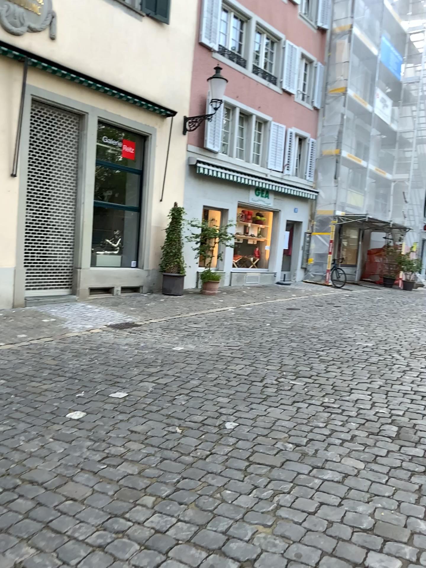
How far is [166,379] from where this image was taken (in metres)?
4.72

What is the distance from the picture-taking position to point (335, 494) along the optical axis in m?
2.53

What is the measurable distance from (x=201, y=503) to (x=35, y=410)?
198 cm

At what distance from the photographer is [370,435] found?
3.33 meters

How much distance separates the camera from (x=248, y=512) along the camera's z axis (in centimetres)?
236

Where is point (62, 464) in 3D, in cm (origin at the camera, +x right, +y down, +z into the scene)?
(-94, 112, 292)

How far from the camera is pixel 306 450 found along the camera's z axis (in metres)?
3.07

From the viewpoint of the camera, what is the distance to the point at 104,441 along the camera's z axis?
3.23 metres

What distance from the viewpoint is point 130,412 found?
3.79 metres

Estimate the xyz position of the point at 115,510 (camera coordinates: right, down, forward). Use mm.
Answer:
(-499, 1154, 2396)

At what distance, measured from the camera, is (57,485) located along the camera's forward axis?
2.65 m

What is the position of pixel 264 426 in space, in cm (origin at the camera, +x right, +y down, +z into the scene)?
(37, 106, 350)

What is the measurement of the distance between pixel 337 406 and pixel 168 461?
1.65 m

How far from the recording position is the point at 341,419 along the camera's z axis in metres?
3.63
